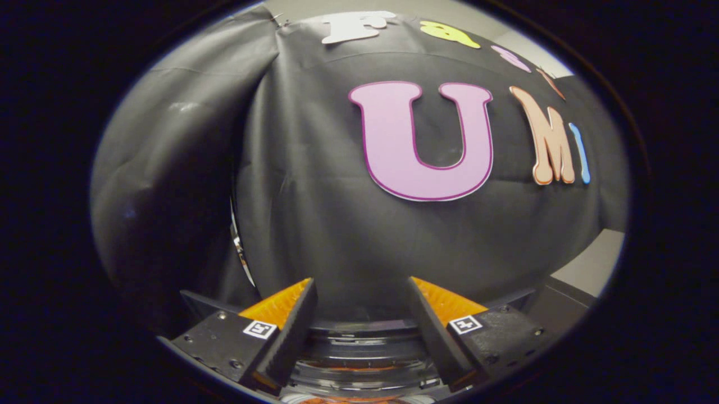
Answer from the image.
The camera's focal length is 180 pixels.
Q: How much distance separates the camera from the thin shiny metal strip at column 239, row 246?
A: 31.7 centimetres.
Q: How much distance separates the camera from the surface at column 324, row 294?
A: 35.3 centimetres.
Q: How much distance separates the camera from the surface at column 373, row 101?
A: 31.5 centimetres.
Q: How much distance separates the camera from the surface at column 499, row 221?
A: 31.9 centimetres.
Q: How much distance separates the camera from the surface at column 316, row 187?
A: 34.5 centimetres.
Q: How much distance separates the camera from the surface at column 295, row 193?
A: 34.5 centimetres.
